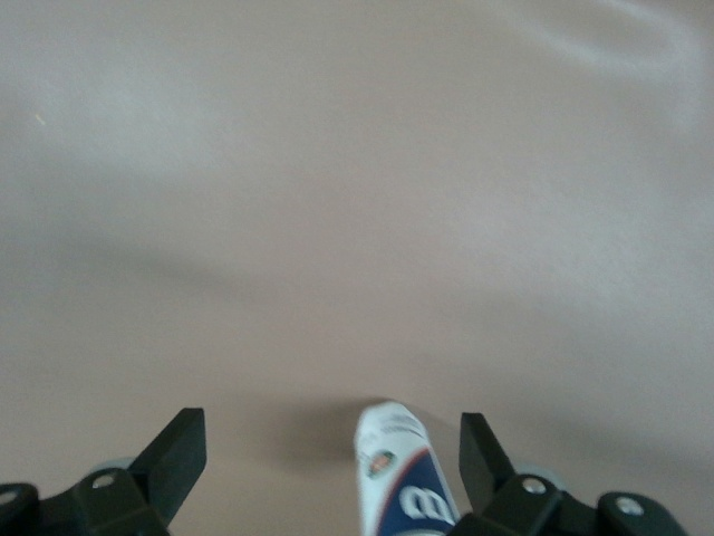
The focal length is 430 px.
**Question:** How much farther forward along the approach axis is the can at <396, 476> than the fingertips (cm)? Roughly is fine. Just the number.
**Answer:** 16

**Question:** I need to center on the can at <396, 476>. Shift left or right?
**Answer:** right

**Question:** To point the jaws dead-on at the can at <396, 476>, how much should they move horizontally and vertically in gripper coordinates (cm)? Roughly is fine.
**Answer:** right 4, down 11

